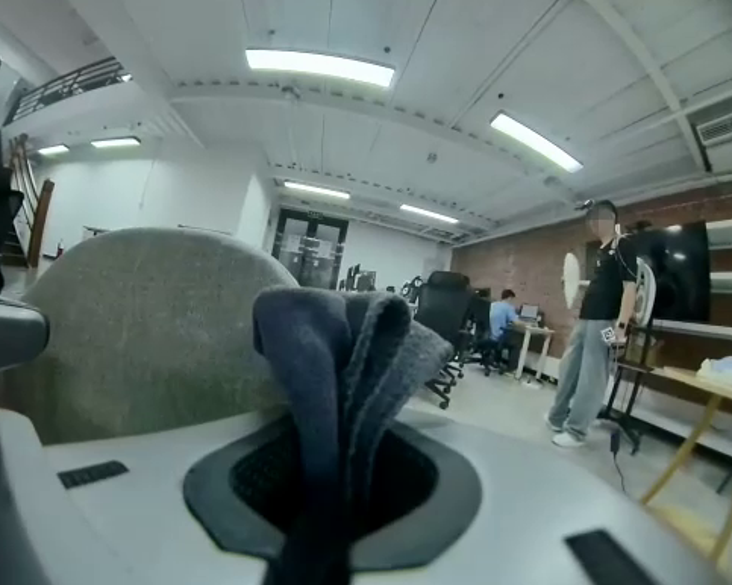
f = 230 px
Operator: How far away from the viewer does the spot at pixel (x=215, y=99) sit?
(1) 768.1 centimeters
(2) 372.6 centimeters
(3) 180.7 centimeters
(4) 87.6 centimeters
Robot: 3
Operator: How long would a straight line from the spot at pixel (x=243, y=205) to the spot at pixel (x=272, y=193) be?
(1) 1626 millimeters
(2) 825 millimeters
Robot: 1
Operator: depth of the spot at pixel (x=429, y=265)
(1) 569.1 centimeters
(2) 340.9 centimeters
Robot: 1
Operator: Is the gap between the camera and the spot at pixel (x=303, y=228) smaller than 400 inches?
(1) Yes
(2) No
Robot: 1
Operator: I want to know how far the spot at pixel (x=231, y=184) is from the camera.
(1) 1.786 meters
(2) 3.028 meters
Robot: 2
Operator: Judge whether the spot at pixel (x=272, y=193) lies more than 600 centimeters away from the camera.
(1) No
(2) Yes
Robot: 1
